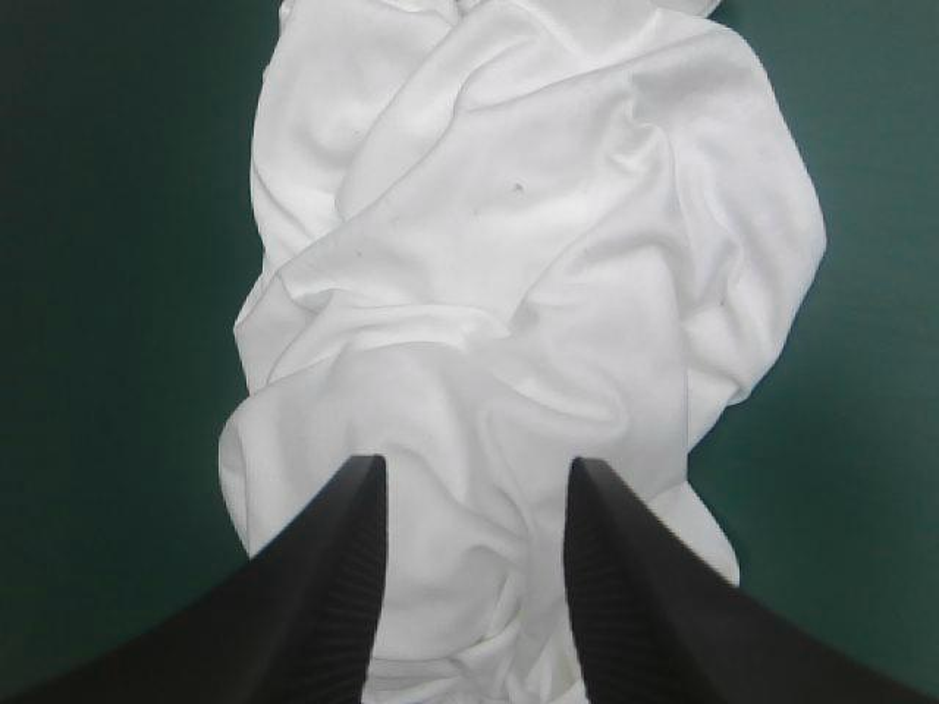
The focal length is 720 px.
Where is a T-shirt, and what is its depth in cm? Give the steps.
Position in the image: (515, 279)
Opposite edges: (239, 352), (779, 352)
Apparent size = 779 - 239 = 540 px
Real size ≈ 21.2 cm
Distance from the camera = focal length × real size / apparent size = 720 × 21.2 / 540 = 28.3 cm
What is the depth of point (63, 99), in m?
0.39
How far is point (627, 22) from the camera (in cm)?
25.7
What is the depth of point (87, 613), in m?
0.36
